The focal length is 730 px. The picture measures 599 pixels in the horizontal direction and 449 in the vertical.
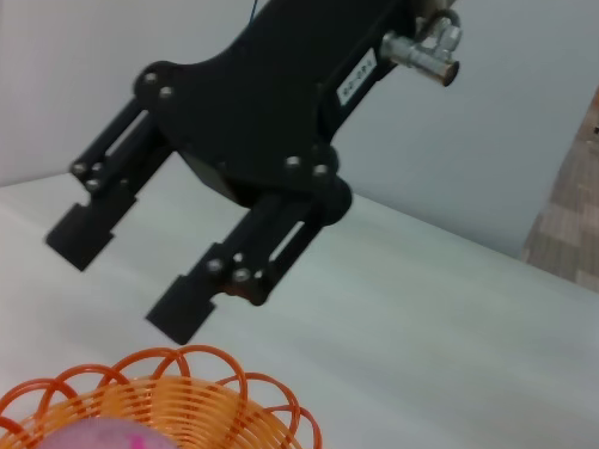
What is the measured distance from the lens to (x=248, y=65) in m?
0.241

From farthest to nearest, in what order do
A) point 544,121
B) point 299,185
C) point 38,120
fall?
point 544,121 > point 38,120 > point 299,185

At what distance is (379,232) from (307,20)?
539 mm

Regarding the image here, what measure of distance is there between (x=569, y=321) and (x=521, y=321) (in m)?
0.069

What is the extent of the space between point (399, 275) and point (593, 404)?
20.1 cm

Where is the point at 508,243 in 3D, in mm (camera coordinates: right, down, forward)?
(240, 21, 838)

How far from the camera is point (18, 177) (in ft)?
1.990

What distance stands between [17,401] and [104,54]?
0.376m

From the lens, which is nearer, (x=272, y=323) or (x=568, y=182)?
(x=272, y=323)

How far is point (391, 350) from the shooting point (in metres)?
0.521

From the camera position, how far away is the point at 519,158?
808 millimetres

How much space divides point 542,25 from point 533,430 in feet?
1.503

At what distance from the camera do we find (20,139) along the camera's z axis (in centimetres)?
59.1

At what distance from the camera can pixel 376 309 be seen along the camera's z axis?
0.581m

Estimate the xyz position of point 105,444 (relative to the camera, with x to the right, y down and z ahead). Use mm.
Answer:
(-66, 76, 249)

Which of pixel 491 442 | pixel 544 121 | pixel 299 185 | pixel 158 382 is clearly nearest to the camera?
pixel 299 185

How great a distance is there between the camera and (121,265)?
1.709 ft

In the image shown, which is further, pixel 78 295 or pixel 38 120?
pixel 38 120

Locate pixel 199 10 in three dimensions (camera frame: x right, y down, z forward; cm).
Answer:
(-10.3, -21.9, 75.9)

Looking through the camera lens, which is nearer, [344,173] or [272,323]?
[272,323]

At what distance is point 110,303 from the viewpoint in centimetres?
46.6

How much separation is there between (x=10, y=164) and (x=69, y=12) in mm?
129

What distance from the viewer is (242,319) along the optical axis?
499 millimetres
